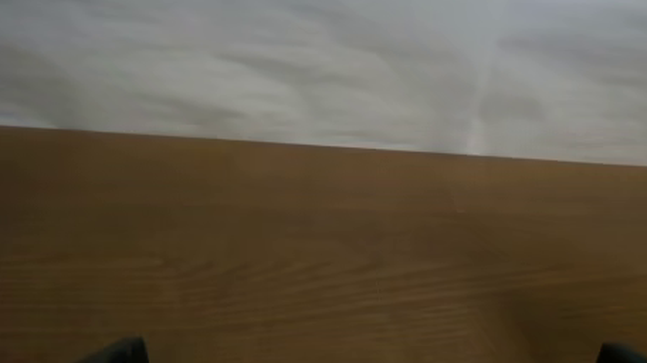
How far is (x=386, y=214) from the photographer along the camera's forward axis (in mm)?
497

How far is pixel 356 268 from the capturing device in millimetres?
410

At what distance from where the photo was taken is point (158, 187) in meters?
0.51

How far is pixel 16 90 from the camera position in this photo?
59.8 centimetres

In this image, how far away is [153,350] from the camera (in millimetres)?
316

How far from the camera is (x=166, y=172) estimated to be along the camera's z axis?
0.55 meters

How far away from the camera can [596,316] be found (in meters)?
0.37

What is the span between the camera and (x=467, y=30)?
584mm

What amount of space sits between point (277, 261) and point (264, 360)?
0.11 metres

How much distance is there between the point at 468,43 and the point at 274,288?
0.41 m

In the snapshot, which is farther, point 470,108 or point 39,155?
point 470,108

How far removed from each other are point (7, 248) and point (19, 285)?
56 millimetres

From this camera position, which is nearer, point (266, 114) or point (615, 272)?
point (615, 272)

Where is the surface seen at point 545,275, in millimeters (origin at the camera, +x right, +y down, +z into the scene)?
(213, 90, 419)

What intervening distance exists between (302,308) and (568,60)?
50.5 centimetres

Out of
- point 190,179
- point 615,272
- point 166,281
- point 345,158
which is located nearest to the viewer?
point 166,281

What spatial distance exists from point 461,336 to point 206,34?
0.45m

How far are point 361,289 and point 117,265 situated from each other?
0.20m

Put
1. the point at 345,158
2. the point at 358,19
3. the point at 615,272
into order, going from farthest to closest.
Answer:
the point at 345,158 → the point at 358,19 → the point at 615,272

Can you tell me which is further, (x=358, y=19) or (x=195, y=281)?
(x=358, y=19)

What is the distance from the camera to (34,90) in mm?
599

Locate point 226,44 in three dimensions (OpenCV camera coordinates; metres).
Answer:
(-0.117, -0.167, 0.583)

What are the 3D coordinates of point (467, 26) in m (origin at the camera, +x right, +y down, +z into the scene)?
(0.185, -0.199, 0.581)
